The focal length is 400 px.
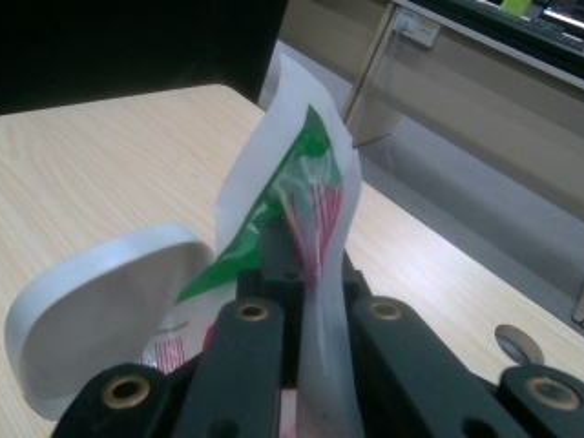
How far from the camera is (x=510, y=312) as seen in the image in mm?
448

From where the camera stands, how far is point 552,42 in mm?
1091

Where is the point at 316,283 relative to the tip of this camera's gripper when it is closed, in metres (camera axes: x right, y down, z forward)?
(0.006, 0.006, -0.032)

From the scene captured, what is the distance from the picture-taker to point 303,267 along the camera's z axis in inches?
3.31

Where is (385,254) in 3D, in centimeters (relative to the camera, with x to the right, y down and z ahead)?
(10.4, 4.0, 45.6)

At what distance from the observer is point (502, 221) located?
2042 millimetres

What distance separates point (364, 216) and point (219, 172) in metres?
0.184

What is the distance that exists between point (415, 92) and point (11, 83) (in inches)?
57.08

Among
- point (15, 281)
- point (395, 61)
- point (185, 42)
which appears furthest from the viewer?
point (395, 61)

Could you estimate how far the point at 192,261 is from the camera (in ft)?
0.435

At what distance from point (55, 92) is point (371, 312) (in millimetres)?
948

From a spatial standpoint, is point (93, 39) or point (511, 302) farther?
point (93, 39)

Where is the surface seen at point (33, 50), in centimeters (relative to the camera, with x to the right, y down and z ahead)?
(-49.9, -32.7, 72.0)

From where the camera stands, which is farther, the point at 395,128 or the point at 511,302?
the point at 395,128

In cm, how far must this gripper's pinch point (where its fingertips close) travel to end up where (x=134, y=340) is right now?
8.1

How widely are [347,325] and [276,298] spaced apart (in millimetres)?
14

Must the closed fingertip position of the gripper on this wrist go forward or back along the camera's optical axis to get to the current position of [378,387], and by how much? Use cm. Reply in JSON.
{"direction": "back", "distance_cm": 5.2}

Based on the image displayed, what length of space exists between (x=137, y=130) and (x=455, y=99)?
1.447 m

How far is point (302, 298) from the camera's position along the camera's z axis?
78mm

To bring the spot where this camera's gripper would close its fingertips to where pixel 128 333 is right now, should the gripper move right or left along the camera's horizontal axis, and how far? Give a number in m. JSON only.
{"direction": "left", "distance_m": 0.060}

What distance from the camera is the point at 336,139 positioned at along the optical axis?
98 mm

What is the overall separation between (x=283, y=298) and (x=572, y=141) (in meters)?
1.714

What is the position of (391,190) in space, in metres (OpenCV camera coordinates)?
(0.466, -0.134, 1.934)

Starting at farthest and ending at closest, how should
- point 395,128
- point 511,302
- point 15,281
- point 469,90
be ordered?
point 395,128, point 469,90, point 511,302, point 15,281

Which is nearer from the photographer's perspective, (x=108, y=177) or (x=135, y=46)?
(x=108, y=177)

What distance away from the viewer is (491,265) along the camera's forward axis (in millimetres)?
1745

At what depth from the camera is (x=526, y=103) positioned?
1.483 m
